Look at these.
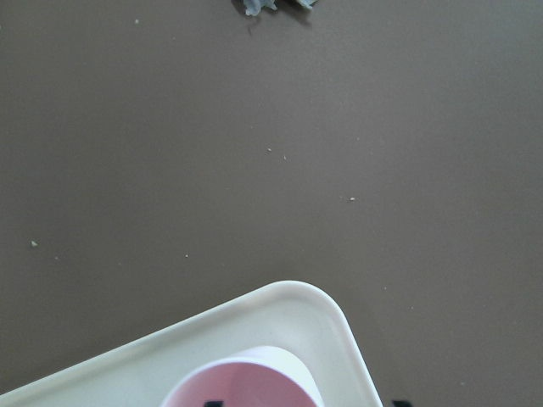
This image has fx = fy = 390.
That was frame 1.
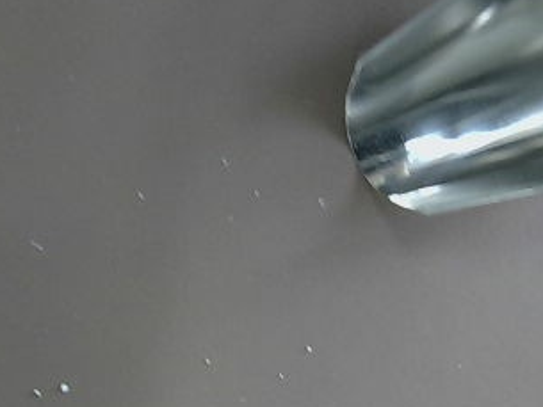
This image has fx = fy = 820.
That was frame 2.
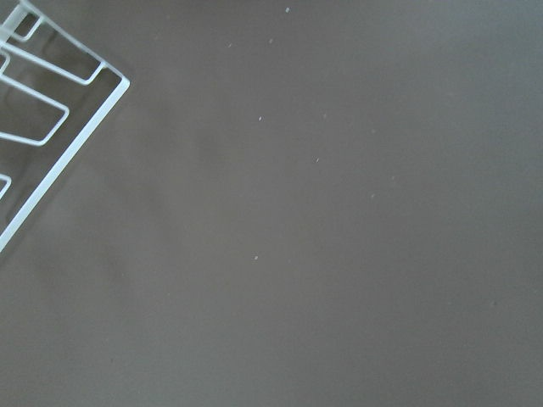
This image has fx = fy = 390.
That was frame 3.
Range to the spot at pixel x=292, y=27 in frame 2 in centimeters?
36 cm
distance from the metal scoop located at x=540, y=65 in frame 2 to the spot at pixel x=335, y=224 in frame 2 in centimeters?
10 cm
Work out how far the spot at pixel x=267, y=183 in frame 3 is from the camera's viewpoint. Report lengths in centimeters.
36 cm
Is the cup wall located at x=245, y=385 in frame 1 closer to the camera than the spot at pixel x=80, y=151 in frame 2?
yes
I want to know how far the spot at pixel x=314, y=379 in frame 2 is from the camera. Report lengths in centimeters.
35 cm
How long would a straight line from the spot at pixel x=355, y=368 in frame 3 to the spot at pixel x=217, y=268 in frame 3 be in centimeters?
15 cm
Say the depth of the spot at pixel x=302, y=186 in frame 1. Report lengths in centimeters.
25 cm
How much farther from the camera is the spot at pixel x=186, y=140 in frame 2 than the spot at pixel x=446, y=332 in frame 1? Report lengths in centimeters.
12 cm
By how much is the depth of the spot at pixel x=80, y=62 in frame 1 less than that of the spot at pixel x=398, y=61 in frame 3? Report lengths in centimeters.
8 cm
